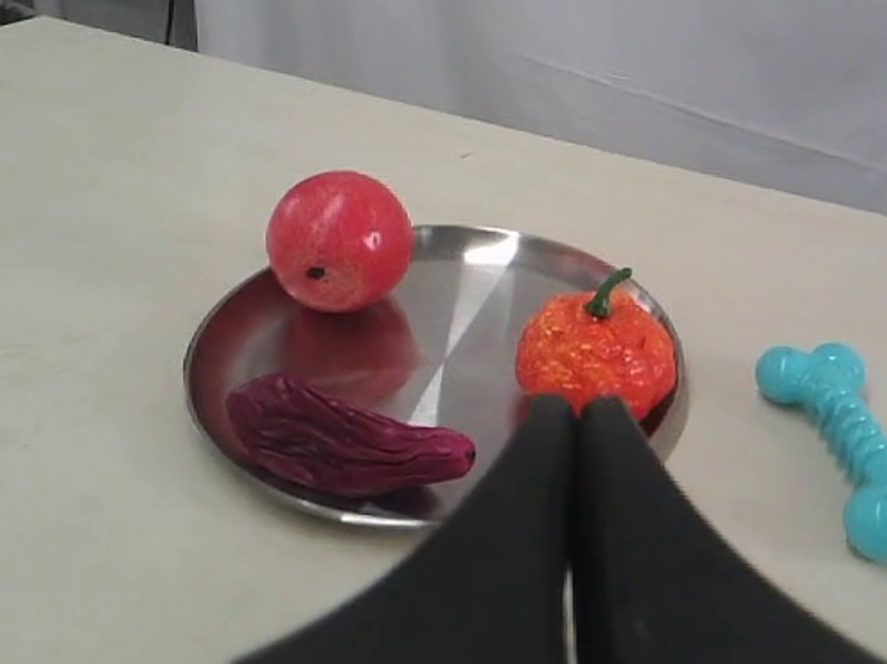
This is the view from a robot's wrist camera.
Could you estimate how far the orange pumpkin-like fruit is from the camera? I need it in cm.
43.0 centimeters.

Measure the width of the red apple from the image. I need it in cm.
8.1 centimeters.

i need the depth for the red apple
I need it in cm.
48.2 centimeters.

the silver plate vs the turquoise bone, which is further away
The silver plate.

